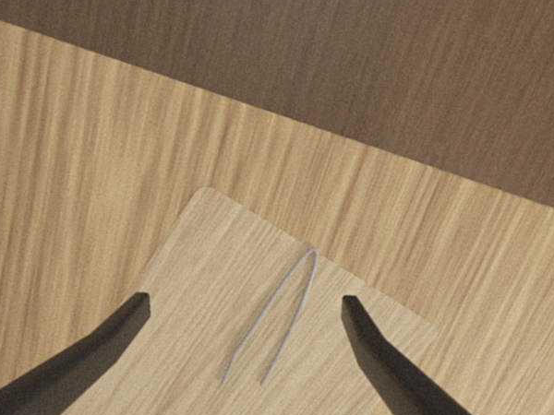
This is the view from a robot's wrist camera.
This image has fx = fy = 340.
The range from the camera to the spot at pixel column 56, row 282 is 28.5 cm.
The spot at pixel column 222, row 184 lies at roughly 29.0 cm from the camera.
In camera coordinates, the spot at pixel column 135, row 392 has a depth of 33.0 cm.
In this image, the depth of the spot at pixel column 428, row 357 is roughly 39.7 cm.
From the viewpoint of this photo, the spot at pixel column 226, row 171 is 28.7 cm away.
